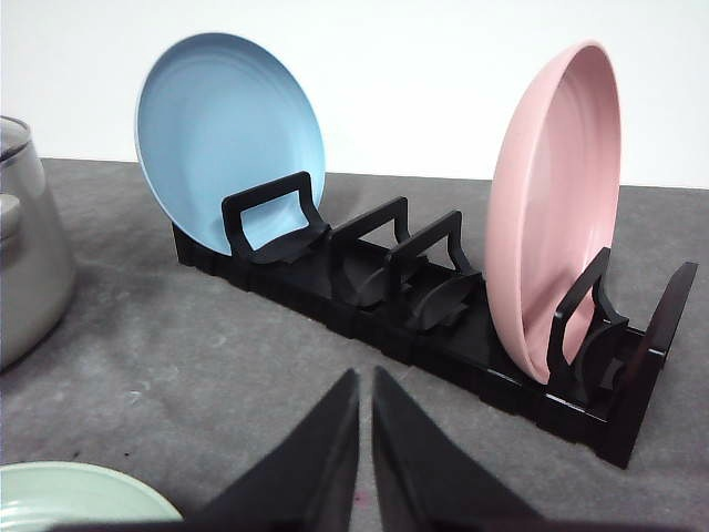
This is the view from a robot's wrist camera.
Is it the case that the upright pink plate at (554, 212) lies farther from the camera than the upright blue plate at (227, 145)? True or false? Answer: False
Is the camera closer to the black dish rack at (421, 305) than to pixel (545, 81)? True or false? Answer: False
Work out which of pixel (194, 336) and pixel (18, 33) is closer to the camera. Answer: pixel (194, 336)
In this picture, how far from the camera is pixel (657, 409)? (in centimeters) Answer: 31.4
